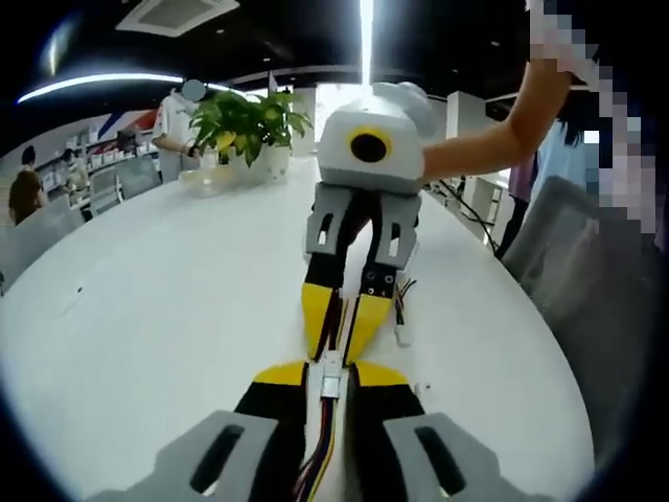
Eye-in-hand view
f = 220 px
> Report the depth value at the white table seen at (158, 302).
roughly 6.4 inches
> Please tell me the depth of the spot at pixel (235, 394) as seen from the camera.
roughly 4.2 inches
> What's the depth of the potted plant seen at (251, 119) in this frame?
roughly 18.9 inches
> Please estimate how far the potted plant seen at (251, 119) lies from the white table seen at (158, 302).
roughly 20.8 inches
